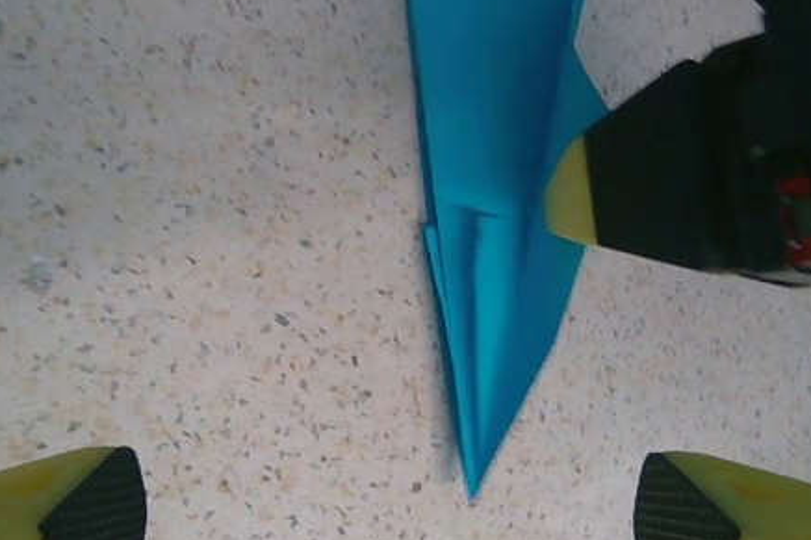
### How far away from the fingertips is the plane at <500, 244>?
190 mm

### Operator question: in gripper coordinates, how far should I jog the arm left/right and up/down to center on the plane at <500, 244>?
right 42 mm and down 60 mm

